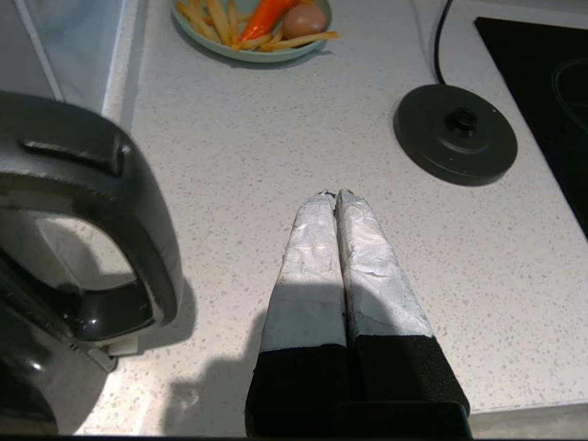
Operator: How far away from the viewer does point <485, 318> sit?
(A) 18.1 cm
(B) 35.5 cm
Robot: B
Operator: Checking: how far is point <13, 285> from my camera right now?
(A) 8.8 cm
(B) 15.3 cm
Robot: B
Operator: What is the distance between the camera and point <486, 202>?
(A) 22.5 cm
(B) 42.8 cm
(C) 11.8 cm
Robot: B
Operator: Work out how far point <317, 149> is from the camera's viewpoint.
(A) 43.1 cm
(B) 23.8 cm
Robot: A
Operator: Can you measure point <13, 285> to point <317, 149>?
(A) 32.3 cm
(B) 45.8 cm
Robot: A
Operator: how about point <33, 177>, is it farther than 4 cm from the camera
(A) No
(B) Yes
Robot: B
